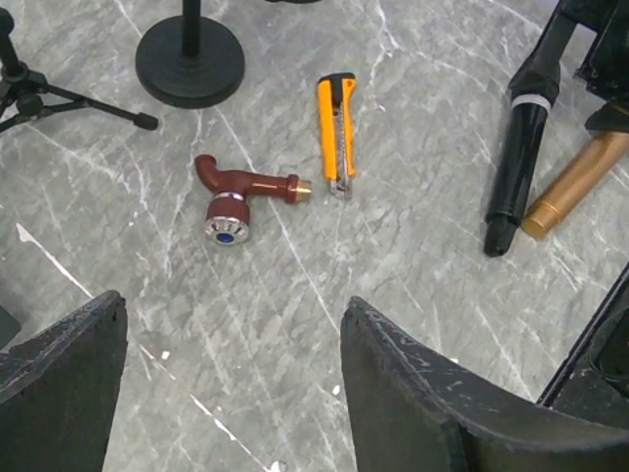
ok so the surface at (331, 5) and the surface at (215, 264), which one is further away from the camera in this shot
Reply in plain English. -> The surface at (331, 5) is the farther one.
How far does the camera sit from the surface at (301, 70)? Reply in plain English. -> Maybe 59.5 centimetres.
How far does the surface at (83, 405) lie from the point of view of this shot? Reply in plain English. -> Estimated at 10.8 centimetres.
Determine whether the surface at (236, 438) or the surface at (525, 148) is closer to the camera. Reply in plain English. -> The surface at (236, 438) is in front.
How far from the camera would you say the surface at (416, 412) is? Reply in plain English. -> Its depth is about 8.2 centimetres.
